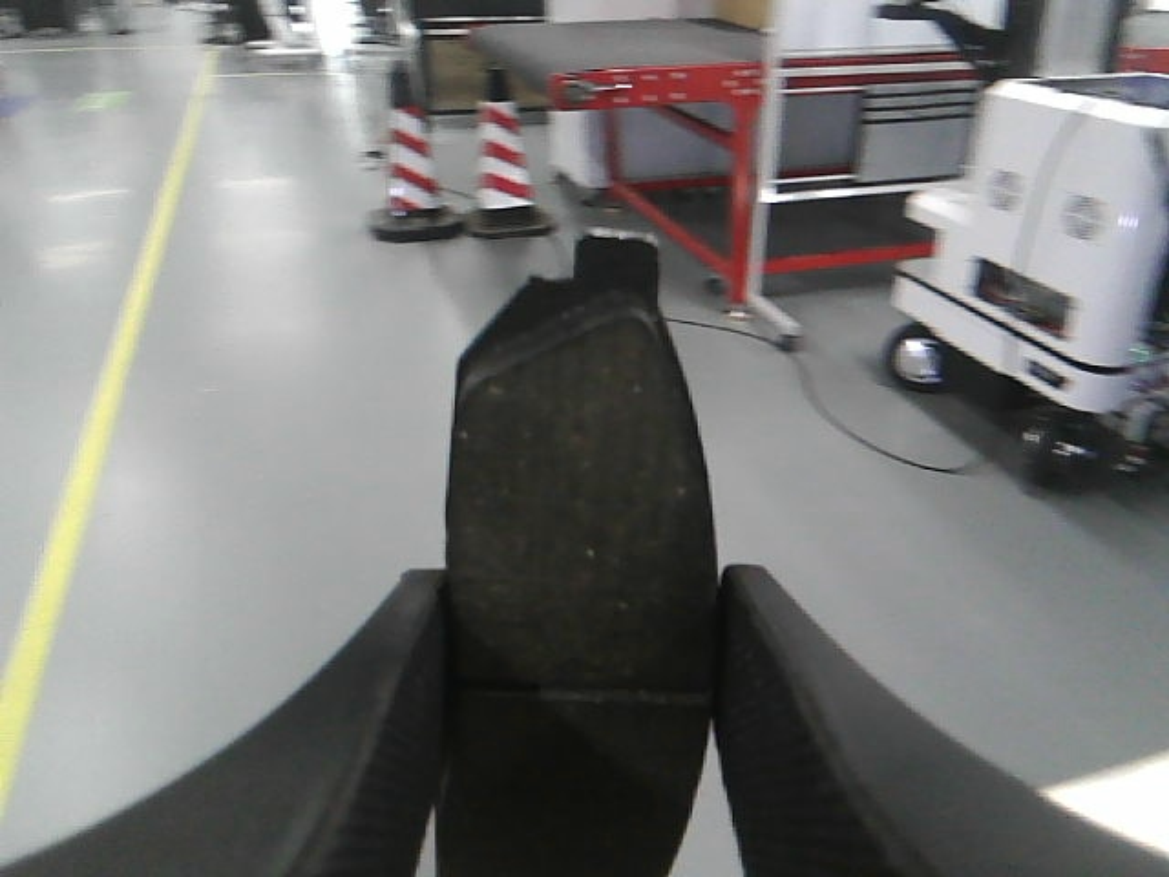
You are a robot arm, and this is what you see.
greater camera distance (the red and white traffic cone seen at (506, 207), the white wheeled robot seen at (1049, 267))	red and white traffic cone
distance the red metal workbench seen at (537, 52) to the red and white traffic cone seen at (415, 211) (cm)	115
